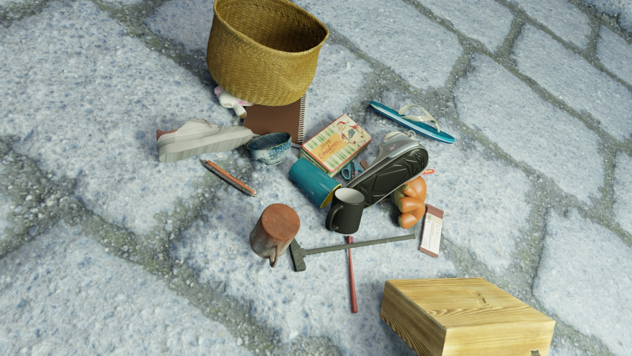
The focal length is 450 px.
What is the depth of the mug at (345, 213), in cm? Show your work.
Endpoints: (351, 188), (339, 233)
Actual size ≈ 11.1 cm
Size in the image = √((351 - 339)² + (233 - 188)²) = 47 px
Depth = focal length · actual size / size in the image = 450 · 11.1 / 47 = 106.3 cm
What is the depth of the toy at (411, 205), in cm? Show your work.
Endpoints: (410, 180), (410, 227)
Actual size ≈ 12.4 cm
Size in the image = 227 - 180 = 47 px
Depth = focal length · actual size / size in the image = 450 · 12.4 / 47 = 118.7 cm
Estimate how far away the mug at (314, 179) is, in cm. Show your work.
Endpoints: (290, 168), (332, 198)
Actual size ≈ 12.9 cm
Size in the image = √((332 - 290)² + (198 - 168)²) = 52 px
Depth = focal length · actual size / size in the image = 450 · 12.9 / 52 = 111.6 cm
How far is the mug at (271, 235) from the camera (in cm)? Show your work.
Endpoints: (289, 206), (257, 255)
Actual size ≈ 12.8 cm
Size in the image = √((289 - 257)² + (255 - 206)²) = 59 px
Depth = focal length · actual size / size in the image = 450 · 12.8 / 59 = 97.6 cm
